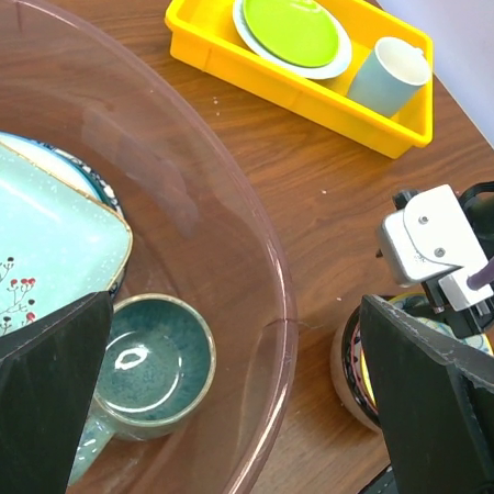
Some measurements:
Suppose the teal mug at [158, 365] gets bumped rightward in the photo. Does that move it toward the centre?
yes
If you read the photo like a line of Hebrew text, does the teal mug come after or before the middle?
after
